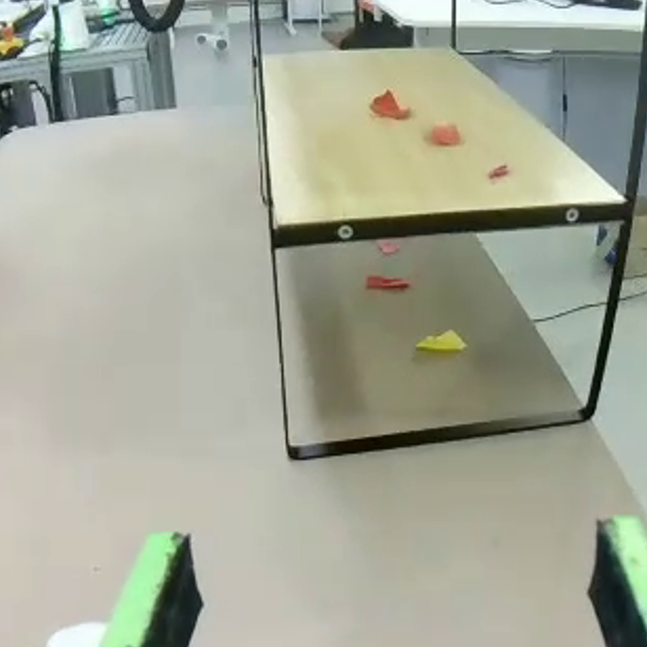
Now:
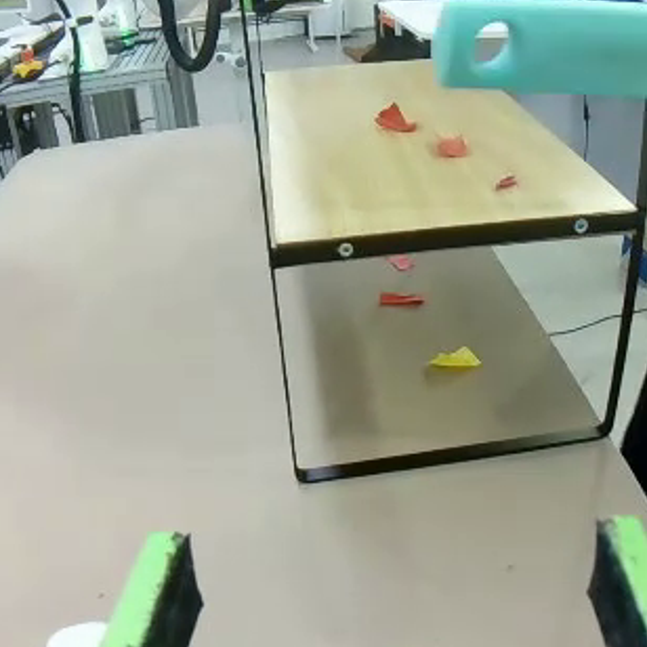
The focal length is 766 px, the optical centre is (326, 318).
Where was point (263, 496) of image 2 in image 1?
[257, 476]
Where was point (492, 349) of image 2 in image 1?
[477, 333]
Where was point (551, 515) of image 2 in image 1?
[538, 497]
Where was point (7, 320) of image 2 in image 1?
out of view
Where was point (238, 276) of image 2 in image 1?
[224, 259]
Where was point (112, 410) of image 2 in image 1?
[102, 389]
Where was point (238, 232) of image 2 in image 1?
[224, 214]
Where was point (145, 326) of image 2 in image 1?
[134, 306]
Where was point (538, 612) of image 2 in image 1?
[528, 590]
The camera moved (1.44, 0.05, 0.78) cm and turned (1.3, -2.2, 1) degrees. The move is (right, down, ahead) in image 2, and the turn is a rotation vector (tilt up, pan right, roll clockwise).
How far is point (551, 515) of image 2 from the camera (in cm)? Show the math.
Same point in image 1: (538, 497)
Lens distortion: too large to triangulate
Depth by eye ~ 39.7 cm
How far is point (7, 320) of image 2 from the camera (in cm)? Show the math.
Same point in image 1: out of view, so can't triangulate
Depth by eye ~ 70.2 cm
